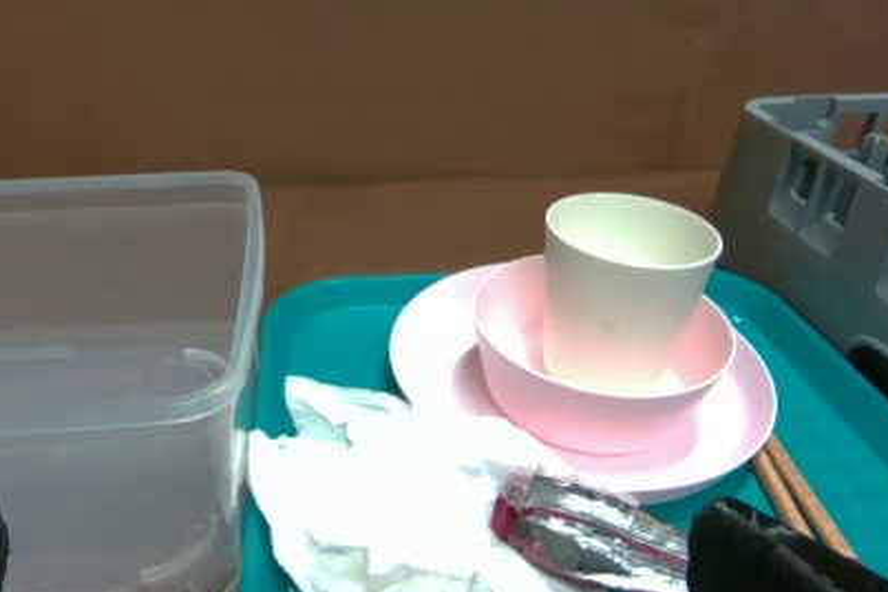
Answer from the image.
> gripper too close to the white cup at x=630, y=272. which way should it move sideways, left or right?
left
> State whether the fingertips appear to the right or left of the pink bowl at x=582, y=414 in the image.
left
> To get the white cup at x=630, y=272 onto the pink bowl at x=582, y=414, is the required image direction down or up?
down
